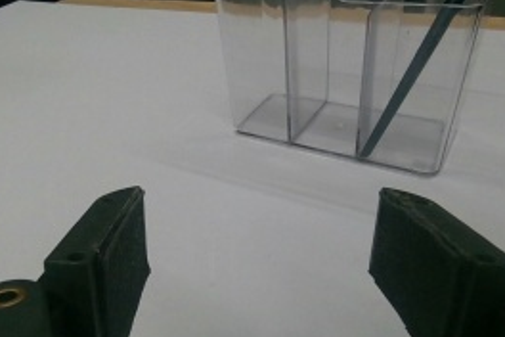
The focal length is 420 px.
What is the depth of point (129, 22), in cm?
48.4
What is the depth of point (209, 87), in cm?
33.4
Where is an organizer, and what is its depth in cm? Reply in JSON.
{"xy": [347, 52], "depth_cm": 19.8}
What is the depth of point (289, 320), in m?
0.17
